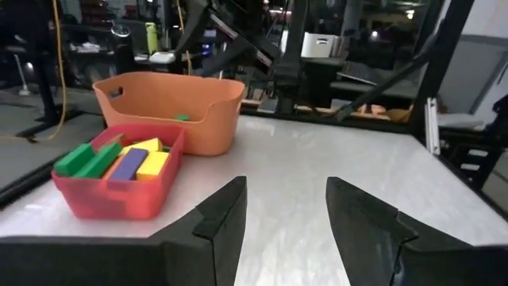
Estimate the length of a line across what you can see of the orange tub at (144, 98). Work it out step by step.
Physical span ≈ 25.1 cm
Opposite edges: (100, 105), (236, 119)
Span in the image = √((236 − 100)² + (119 − 105)²) = 137 px
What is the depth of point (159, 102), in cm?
62.5
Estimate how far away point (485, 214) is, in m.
0.411
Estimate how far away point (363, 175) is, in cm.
49.6
